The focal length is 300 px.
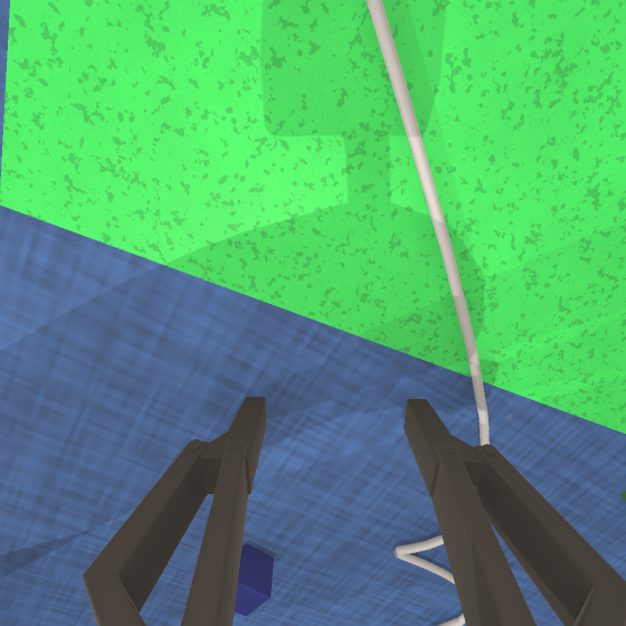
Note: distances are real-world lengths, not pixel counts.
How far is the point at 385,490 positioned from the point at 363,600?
0.339 feet

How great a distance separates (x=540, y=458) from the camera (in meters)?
0.166

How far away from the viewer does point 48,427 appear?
0.489 ft

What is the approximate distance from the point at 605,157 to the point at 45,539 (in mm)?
334

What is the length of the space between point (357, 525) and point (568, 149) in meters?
0.212

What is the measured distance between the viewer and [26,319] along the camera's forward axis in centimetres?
12.9

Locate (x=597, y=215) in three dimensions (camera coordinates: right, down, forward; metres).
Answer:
(0.114, -0.039, 0.120)

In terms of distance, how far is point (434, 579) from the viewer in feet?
0.658

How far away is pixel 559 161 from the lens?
11.3cm

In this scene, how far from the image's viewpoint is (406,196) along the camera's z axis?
11.5 cm

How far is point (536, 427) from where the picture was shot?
0.520 feet

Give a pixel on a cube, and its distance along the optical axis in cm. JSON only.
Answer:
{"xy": [253, 580], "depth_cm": 16.8}

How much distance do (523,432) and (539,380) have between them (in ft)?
0.108

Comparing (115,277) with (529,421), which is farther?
(529,421)

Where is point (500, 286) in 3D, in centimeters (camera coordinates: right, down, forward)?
(8.1, -1.1, 12.9)

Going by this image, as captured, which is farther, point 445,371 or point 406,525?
point 406,525

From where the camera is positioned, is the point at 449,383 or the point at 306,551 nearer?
the point at 449,383

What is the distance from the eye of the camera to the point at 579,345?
14.0 centimetres
